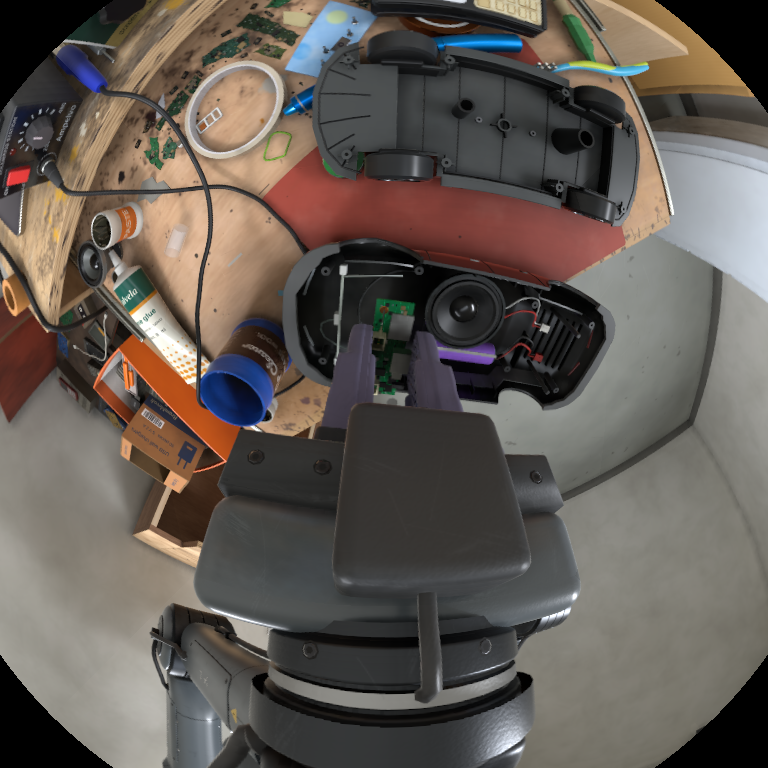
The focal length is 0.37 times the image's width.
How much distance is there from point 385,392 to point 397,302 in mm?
60

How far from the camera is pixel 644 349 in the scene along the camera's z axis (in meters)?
0.988

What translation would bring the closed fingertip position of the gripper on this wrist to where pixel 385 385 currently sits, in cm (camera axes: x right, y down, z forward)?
(-0.3, 2.0, 1.4)

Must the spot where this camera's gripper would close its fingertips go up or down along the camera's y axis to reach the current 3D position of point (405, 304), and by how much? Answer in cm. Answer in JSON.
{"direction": "up", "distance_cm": 2.0}

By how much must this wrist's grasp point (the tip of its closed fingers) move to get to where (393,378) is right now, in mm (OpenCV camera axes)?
(2, 16, 8)

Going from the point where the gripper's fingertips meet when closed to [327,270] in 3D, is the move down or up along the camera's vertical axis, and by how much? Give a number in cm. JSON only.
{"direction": "up", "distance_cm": 4.7}

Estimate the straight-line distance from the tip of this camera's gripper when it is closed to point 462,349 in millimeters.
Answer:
81

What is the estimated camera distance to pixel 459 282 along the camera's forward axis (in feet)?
0.549

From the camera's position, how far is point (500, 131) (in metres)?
0.118

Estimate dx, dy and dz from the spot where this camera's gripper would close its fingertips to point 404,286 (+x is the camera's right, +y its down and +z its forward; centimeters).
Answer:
(1.1, -5.0, 3.7)

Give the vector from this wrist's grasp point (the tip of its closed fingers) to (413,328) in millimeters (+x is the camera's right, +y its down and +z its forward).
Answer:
(20, -24, 64)

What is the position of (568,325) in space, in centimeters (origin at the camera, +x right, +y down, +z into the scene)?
(13.4, -4.3, 17.3)

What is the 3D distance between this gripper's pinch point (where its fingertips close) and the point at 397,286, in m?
0.061

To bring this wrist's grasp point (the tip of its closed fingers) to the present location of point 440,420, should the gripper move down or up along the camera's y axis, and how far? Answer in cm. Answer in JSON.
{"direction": "down", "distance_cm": 2.7}

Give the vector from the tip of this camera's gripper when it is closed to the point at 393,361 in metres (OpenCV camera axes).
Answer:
(0.001, 0.007, -0.003)

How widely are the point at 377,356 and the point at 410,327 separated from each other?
2.6cm

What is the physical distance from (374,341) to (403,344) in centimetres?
1.6

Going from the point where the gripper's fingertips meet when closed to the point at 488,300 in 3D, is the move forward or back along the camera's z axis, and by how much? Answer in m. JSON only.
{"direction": "forward", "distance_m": 0.021}

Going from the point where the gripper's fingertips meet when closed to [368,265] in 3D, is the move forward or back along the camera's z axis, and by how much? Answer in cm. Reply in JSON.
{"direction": "forward", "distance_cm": 1.9}

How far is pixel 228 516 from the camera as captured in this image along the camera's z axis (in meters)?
0.052
